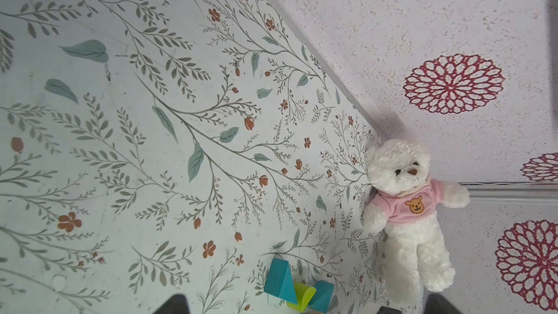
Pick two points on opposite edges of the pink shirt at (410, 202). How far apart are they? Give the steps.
True size ≈ 13.5 cm
Edges: (382, 209), (443, 196)
Size in pixels = √((443 - 382)² + (209 - 196)²) = 62 px
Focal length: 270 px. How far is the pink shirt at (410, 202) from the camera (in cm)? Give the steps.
Distance = focal length × true size / size in pixels = 270 × 13.5 / 62 = 58.8 cm
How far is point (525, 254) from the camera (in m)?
0.742
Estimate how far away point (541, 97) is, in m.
0.498
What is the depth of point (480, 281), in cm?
77.8
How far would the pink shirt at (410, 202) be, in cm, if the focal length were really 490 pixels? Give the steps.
Distance = focal length × true size / size in pixels = 490 × 13.5 / 62 = 106.7 cm
